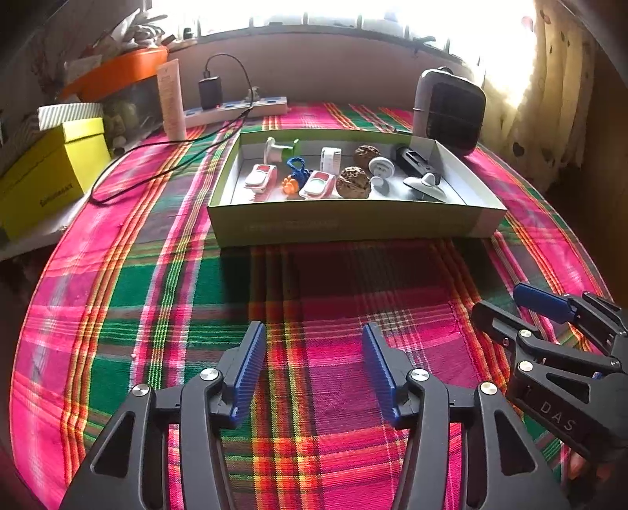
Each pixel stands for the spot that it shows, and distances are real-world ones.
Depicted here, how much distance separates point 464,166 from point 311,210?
190 mm

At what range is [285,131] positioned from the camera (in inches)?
9.21

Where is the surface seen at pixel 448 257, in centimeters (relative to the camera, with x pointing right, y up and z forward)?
(10.5, 0.7, 16.8)

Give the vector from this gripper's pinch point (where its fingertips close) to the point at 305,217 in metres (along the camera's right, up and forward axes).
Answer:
(-0.005, 0.066, 0.020)

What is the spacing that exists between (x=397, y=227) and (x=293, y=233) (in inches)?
2.90

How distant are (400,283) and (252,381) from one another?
110 millimetres

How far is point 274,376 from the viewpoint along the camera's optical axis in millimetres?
112

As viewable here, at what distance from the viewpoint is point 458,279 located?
0.508 ft

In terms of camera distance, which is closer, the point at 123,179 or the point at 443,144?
the point at 123,179

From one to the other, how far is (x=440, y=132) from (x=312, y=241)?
0.291 meters

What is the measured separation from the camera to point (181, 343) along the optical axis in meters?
0.119

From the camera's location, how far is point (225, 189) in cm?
18.0

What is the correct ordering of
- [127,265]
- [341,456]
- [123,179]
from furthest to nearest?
[123,179] > [127,265] > [341,456]

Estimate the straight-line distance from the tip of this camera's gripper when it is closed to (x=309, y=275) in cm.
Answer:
3.7

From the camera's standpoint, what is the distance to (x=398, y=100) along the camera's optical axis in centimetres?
53.4

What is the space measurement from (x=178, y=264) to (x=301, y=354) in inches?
4.27

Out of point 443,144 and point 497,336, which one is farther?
point 443,144

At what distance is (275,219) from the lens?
149mm

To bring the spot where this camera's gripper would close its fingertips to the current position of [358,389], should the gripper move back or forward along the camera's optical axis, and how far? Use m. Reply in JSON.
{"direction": "back", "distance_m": 0.022}

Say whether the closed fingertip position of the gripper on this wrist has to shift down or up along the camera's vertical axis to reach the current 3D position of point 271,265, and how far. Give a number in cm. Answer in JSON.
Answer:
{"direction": "up", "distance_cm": 3.5}

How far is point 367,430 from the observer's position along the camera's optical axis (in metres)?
0.094

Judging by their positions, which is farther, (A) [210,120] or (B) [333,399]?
(A) [210,120]

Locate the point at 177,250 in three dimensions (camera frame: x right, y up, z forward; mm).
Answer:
(-104, 12, 164)

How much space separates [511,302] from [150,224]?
0.316m

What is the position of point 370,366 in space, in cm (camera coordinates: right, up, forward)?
(2.4, -4.3, 9.5)

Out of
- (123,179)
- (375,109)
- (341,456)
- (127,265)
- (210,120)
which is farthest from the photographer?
(375,109)

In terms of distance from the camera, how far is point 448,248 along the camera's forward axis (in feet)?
0.572
